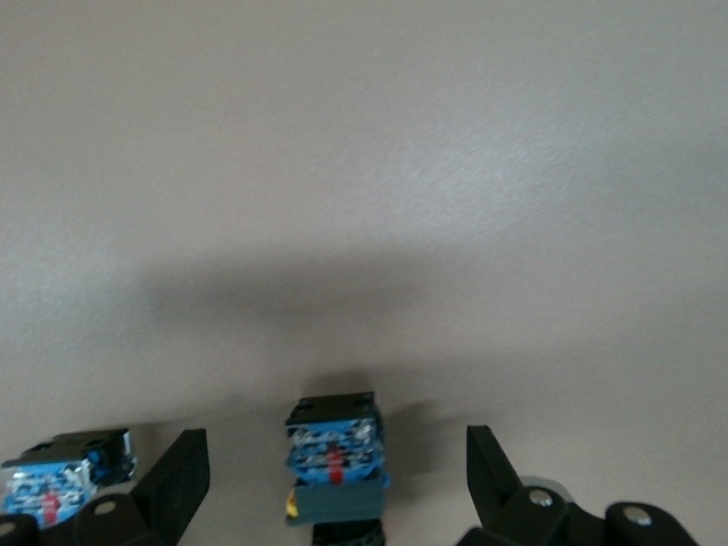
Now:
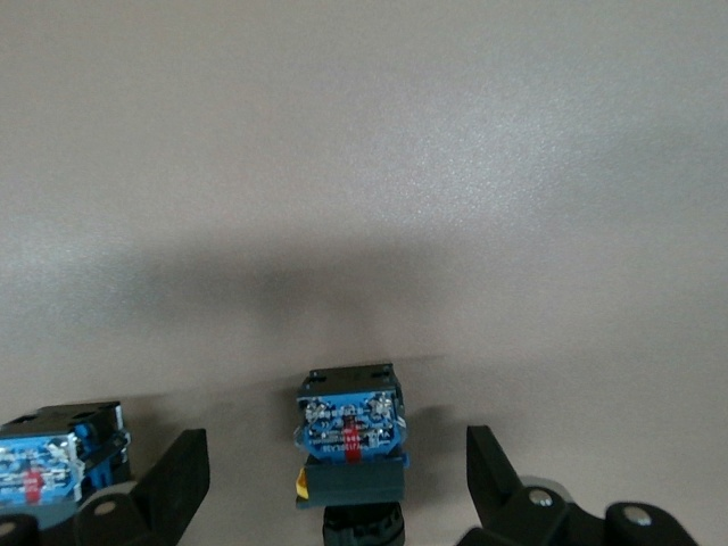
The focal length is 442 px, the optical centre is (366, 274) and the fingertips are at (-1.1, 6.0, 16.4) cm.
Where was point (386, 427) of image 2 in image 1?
[365, 451]
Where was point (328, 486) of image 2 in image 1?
[315, 505]
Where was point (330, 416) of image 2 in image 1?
[315, 442]
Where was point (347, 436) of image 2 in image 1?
[331, 460]
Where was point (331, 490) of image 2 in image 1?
[318, 509]
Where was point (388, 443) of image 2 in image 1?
[368, 465]
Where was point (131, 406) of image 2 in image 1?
[138, 432]
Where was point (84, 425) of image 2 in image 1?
[96, 452]
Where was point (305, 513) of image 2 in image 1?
[295, 530]
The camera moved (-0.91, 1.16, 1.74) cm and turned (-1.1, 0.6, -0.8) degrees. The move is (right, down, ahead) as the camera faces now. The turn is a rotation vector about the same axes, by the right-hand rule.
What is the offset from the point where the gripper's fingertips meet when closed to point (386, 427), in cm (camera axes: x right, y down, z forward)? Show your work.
Same point in image 1: (365, 451)
Lens distortion: small
Without the rotation = (365, 451) rotated by (1.1, -0.6, 0.8) degrees = (358, 441)
Disparity in x = 358 − 386 = -28 px
Pixels from centre = 358 − 366 = -8 px
Depth = (focal length × move right − pixels from centre × move ahead) / disparity = (442 × (-0.91) − (-8) × 1.74) / (-28) = (-402.22 − (-13.92)) / (-28) = -388.3 / (-28) = 13.9 cm
Right of the camera = (x − centre x) × depth / focal length = (386 − 366) × 13.9 / 442 = 0.6 cm
Down from the camera = (y − centre y) × depth / focal length = (427 − 274) × 13.9 / 442 = 4.8 cm
Offset = (right, down, depth) − fingertips = (0.6, 4.8, 13.9) − (-1.1, 6.0, 16.4) = (1.7, -1.2, -2.5) cm
Between the fingers? maybe
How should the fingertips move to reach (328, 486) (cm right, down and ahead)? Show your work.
Same point in image 1: (315, 505)
Lens distortion: small
Without the rotation = (315, 505) rotated by (1.1, -0.6, 0.8) degrees = (308, 494)
Disparity in x = 308 − 328 = -20 px
Pixels from centre = 308 − 366 = -58 px
Depth = (focal length × move right − pixels from centre × move ahead) / disparity = (442 × (-0.91) − (-58) × 1.74) / (-20) = (-402.22 − (-100.92)) / (-20) = -301.3 / (-20) = 15.1 cm
Right of the camera = (x − centre x) × depth / focal length = (328 − 366) × 15.1 / 442 = -1.3 cm
Down from the camera = (y − centre y) × depth / focal length = (486 − 274) × 15.1 / 442 = 7.2 cm
Offset = (right, down, depth) − fingertips = (-1.3, 7.2, 15.1) − (-1.1, 6.0, 16.4) = (-0.2, 1.2, -1.3) cm
Between the fingers? maybe
